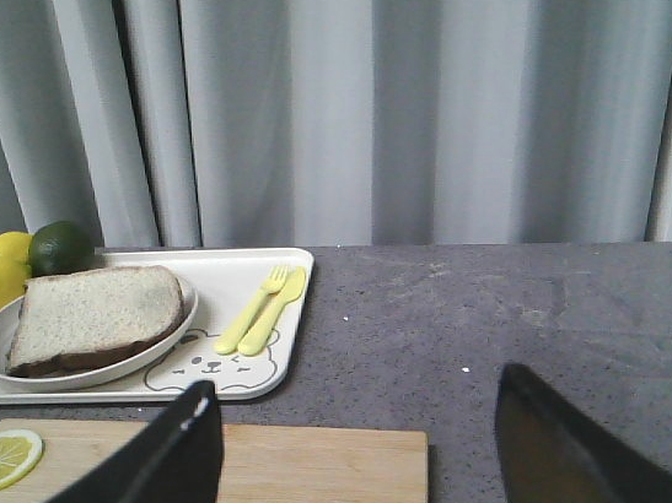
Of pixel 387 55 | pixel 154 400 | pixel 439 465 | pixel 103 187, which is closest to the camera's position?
pixel 439 465

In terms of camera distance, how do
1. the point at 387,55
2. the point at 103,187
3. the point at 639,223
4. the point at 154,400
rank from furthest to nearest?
the point at 103,187, the point at 639,223, the point at 387,55, the point at 154,400

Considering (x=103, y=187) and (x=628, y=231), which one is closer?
(x=628, y=231)

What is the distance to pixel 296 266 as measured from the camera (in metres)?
0.678

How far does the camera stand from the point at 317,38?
2.229ft

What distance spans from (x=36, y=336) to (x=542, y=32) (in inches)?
22.32

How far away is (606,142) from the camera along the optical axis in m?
0.684

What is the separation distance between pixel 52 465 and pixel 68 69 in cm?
45.8

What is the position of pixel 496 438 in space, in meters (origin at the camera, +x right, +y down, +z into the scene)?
(0.030, 0.035, 0.113)

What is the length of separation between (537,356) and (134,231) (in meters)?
0.514

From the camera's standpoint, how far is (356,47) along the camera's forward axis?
2.163 feet

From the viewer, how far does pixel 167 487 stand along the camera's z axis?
84 millimetres

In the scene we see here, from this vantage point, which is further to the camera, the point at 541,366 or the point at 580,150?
the point at 580,150

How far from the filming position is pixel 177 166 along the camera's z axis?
73.2cm

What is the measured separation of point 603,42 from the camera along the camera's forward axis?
64.5cm

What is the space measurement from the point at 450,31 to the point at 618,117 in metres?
0.210

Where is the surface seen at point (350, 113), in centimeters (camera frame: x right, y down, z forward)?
(1.7, -15.9, 69.7)

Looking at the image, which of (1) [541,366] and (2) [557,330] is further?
(2) [557,330]

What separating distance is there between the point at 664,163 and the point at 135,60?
0.605 meters

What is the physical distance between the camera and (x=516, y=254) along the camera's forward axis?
69.2 cm

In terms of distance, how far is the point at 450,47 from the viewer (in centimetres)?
66.1

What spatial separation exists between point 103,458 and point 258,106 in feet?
1.453

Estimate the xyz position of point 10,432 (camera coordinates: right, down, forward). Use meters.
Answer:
(-0.237, 0.132, 0.451)
